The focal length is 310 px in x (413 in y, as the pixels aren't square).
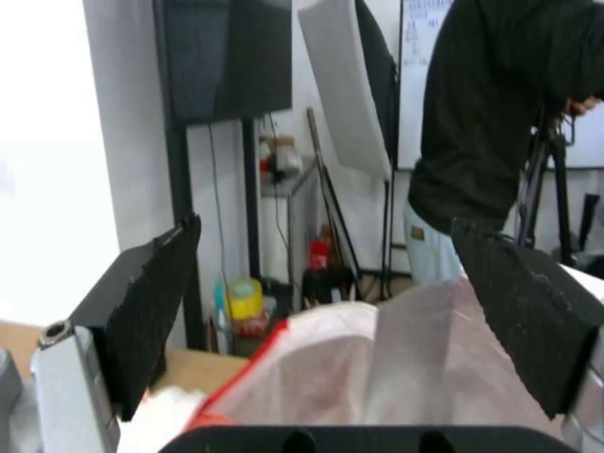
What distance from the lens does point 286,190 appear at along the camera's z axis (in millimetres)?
1802

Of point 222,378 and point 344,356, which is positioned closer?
point 344,356

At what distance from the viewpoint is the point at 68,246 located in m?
0.748

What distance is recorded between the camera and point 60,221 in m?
0.736

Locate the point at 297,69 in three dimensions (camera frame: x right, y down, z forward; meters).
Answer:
(-0.049, -0.974, 2.551)

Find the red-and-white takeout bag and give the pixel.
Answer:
[391, 365]

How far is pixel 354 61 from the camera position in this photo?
1340 mm

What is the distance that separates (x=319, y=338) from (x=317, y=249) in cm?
222.6

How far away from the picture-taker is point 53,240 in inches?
29.65

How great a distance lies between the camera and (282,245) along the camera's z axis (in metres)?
1.820

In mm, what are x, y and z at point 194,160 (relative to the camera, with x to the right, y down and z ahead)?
(-325, -146, 916)

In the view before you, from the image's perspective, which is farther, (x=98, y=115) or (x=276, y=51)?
(x=276, y=51)

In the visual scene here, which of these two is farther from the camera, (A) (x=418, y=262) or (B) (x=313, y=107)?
(B) (x=313, y=107)

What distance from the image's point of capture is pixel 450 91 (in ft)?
2.819

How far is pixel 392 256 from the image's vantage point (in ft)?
9.125

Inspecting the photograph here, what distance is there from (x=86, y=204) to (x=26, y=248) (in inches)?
9.01

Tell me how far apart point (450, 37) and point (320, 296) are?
1.506 metres

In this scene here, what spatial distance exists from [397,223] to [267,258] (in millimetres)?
1324
